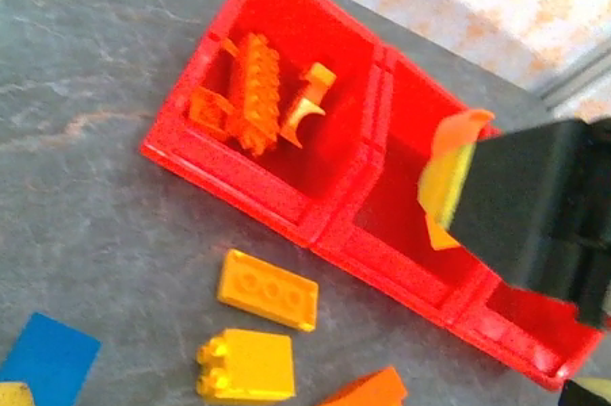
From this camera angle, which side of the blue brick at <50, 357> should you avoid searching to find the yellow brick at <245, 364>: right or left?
left
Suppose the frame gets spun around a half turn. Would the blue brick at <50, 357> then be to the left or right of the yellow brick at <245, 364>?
right
